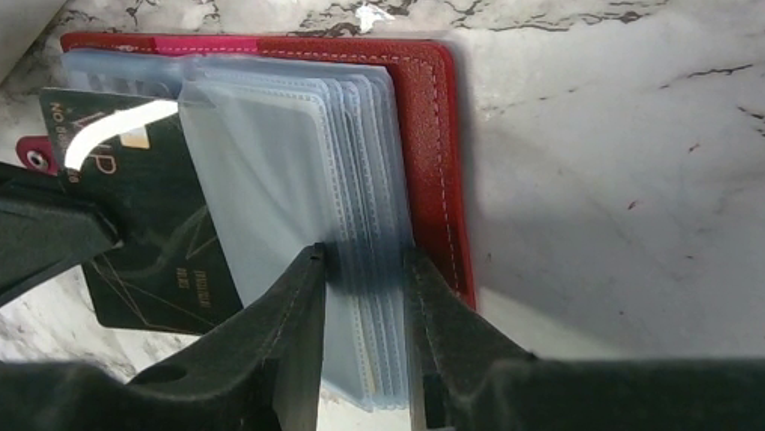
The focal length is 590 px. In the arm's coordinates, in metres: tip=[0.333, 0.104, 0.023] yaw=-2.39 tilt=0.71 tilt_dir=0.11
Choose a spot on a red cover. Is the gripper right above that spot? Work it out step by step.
Red cover: pixel (420, 65)
Where the gripper would land: (370, 259)
Error right in the picture: about 0.011 m
Error up in the picture: about 0.050 m
Picture right, in the arm's axes = (cos(yaw), sin(yaw)) = (cos(-2.39), sin(-2.39)) = (-0.731, -0.683)
Picture up, in the arm's axes = (-sin(yaw), cos(yaw)) = (0.683, -0.731)
Move = error right * picture right + error up * picture up = 0.011 * (-0.731, -0.683) + 0.050 * (0.683, -0.731) = (0.026, -0.044) m
New position = tip + move = (0.333, 0.104) + (0.026, -0.044) = (0.359, 0.060) m
Length of the move = sqrt(0.026^2 + (-0.044)^2) = 0.051 m
Lined up (within 0.02 m)? 0.051 >= 0.02, so no
